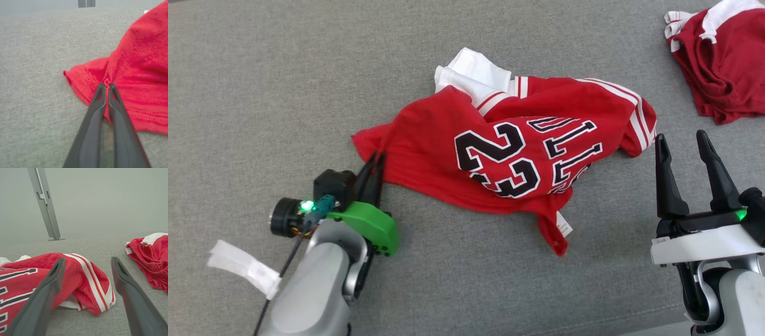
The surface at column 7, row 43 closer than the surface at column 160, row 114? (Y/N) N
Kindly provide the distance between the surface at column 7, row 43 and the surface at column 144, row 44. 165 millimetres
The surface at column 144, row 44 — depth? 95 millimetres
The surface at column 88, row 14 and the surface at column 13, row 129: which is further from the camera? the surface at column 88, row 14
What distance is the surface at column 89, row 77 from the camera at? 108 millimetres
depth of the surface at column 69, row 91 110 millimetres
